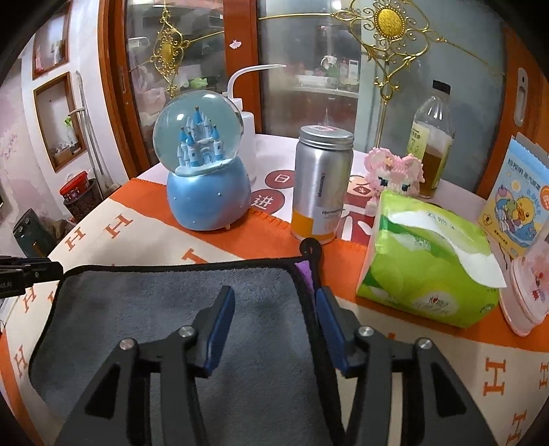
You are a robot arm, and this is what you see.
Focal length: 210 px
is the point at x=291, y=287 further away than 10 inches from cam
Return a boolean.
false
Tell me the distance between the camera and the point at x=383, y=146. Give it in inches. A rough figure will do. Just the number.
17
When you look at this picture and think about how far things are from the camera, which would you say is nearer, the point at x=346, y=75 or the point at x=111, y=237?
point at x=111, y=237
